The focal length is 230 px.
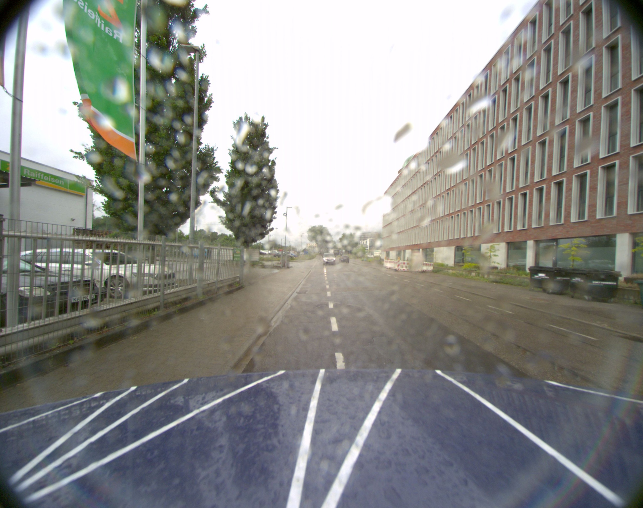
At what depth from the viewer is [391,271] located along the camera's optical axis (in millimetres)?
26897

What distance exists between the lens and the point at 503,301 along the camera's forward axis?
966 cm

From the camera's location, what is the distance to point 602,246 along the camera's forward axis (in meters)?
16.6

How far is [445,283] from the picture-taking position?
53.0 feet

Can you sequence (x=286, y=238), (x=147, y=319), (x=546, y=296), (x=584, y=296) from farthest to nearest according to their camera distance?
1. (x=286, y=238)
2. (x=546, y=296)
3. (x=584, y=296)
4. (x=147, y=319)

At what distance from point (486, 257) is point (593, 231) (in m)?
9.27

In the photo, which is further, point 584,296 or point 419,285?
point 419,285

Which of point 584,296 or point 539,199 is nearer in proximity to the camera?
point 584,296

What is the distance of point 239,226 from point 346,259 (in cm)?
2901

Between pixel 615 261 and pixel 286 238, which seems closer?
pixel 615 261

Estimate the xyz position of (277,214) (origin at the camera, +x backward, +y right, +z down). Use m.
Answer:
(-22.41, -4.45, -4.21)

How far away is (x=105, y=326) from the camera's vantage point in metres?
3.85

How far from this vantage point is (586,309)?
28.6 feet

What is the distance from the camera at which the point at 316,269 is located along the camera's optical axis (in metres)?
24.9

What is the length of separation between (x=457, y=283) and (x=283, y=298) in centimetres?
1343

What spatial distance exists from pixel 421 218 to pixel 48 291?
140ft

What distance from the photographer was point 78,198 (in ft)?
72.3

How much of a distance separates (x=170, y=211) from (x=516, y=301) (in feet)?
48.1

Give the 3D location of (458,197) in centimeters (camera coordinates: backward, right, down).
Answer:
(-2782, 1667, -731)

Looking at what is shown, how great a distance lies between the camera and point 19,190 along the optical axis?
1776 cm

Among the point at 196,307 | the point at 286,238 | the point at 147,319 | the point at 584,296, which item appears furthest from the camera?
the point at 286,238

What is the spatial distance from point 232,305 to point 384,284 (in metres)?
9.43

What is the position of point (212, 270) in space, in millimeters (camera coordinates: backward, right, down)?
(-7670, -3728, 464)
